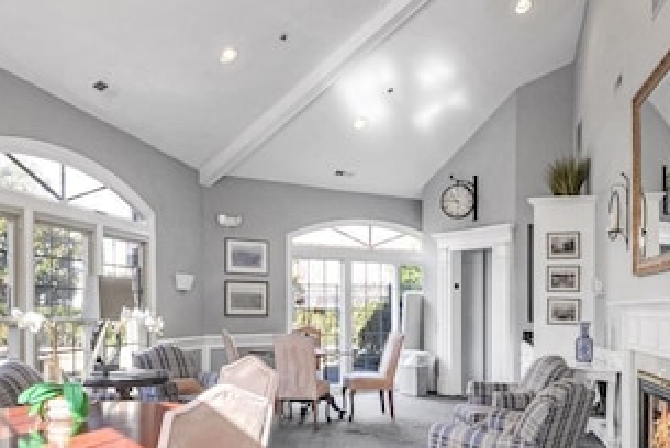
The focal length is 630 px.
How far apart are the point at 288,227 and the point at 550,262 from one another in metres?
3.42

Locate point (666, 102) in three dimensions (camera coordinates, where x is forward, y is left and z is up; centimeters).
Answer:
(383, -200, 72)

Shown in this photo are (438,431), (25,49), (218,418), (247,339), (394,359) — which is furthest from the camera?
(247,339)

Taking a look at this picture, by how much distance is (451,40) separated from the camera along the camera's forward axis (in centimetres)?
628

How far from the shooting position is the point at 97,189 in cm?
569

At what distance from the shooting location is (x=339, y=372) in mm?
8441

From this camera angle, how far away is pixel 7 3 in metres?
3.88

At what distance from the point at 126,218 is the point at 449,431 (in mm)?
4020

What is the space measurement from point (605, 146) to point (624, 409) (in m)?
2.26

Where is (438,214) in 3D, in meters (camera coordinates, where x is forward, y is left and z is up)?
(8.50, -1.39, 0.10)

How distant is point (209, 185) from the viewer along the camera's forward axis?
7579mm

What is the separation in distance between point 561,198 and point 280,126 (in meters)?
2.96

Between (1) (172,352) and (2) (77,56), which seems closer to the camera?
(2) (77,56)

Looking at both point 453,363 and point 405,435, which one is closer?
point 405,435

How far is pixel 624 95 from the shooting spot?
190 inches

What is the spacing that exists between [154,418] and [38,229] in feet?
9.06

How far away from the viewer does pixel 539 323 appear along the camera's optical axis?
6.17m

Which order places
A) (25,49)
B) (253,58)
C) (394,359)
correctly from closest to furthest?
1. (25,49)
2. (253,58)
3. (394,359)

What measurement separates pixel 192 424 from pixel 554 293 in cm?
496

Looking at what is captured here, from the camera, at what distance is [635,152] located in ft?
14.4

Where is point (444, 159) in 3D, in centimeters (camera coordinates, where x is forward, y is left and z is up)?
(837, -145, 82)

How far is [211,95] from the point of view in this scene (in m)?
5.85

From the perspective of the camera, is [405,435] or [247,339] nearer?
[405,435]
